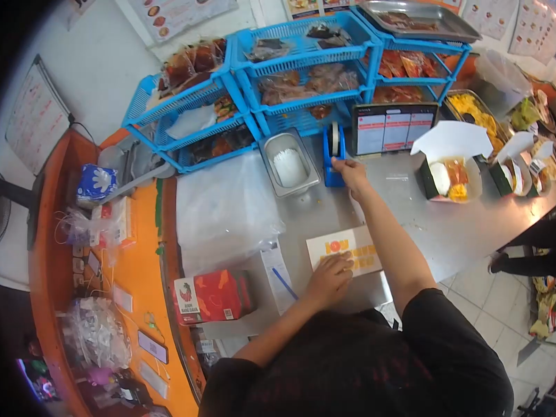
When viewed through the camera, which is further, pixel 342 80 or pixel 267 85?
pixel 267 85

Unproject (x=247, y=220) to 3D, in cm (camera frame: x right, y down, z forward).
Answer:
(-8.2, 3.0, 56.6)

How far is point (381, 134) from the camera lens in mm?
498

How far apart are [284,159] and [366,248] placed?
0.320 m

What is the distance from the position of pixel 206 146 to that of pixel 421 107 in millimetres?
662

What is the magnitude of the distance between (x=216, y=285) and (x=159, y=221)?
399 millimetres

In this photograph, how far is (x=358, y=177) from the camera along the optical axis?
0.421 m

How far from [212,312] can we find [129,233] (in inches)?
18.58

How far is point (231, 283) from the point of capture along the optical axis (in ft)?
1.427

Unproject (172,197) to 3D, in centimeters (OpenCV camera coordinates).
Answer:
(-38.7, -4.4, 70.9)

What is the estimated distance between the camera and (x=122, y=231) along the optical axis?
2.051 feet

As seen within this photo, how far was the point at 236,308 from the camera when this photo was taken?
412 millimetres

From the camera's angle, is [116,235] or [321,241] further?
[116,235]

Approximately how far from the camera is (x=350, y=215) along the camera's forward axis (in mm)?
541

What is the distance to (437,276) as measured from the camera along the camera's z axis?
43.1cm

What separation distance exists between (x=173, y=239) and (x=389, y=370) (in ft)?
2.298

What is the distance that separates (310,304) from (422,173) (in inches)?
18.47

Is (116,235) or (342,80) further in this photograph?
(116,235)

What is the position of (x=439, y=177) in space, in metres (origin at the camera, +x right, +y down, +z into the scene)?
(0.428, -0.090, 0.451)

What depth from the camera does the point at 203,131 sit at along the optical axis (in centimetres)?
53.8

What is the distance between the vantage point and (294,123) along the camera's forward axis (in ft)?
2.080
